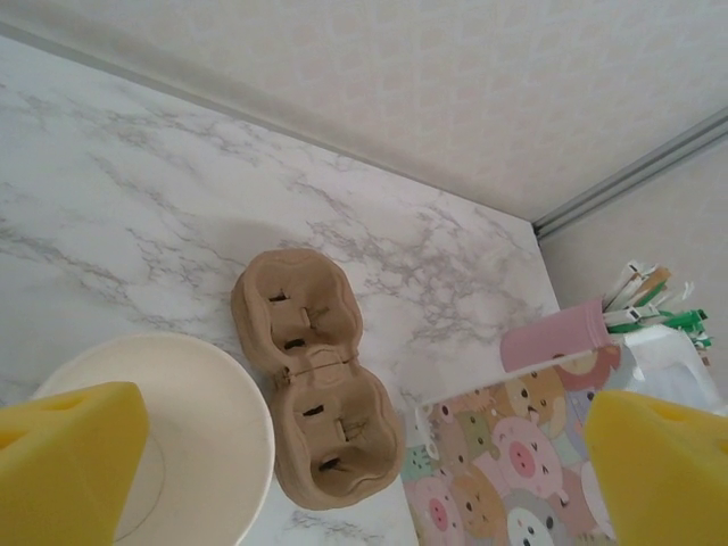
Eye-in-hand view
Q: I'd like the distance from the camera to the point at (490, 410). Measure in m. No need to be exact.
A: 0.37 m.
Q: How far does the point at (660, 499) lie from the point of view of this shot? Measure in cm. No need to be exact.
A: 7 cm.
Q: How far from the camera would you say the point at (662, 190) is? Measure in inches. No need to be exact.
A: 30 in.
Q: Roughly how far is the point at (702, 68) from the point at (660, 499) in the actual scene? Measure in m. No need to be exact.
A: 0.74 m.
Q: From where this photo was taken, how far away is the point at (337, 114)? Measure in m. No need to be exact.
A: 0.59 m.
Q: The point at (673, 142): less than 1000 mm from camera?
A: Yep.
